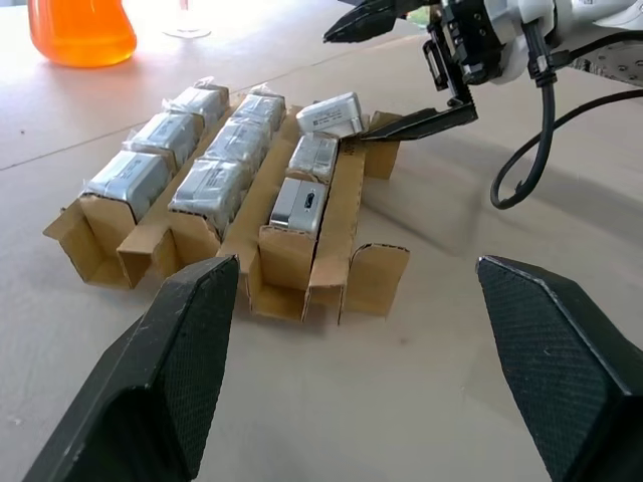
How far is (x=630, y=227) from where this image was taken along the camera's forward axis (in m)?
0.28

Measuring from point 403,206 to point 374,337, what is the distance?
0.12 metres

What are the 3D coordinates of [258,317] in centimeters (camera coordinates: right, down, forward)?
(-3.0, 3.6, 18.9)

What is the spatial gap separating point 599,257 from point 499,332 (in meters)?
0.21

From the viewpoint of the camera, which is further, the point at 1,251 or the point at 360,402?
the point at 1,251

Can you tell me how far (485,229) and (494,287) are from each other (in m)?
0.18

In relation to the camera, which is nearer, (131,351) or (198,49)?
(131,351)

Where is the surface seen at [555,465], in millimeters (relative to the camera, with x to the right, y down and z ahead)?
(42, 40, 69)

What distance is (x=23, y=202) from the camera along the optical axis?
234 mm

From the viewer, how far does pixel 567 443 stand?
0.07m

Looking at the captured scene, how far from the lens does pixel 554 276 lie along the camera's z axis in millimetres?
78

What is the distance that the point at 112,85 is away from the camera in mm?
373

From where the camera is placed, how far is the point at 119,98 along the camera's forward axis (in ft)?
1.16

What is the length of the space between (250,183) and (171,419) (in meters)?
0.17

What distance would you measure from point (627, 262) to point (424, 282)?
14.4 centimetres

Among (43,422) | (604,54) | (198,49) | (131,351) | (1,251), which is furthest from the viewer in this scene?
(198,49)

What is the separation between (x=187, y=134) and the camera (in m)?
0.24

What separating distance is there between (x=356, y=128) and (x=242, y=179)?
0.09 meters

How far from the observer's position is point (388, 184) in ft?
0.96

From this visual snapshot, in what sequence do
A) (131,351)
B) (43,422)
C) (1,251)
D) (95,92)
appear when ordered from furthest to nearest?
(95,92) → (1,251) → (43,422) → (131,351)

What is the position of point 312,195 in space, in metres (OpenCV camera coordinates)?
(-0.004, -0.025, 0.207)

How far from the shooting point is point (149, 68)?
410mm

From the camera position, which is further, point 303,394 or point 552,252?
point 552,252
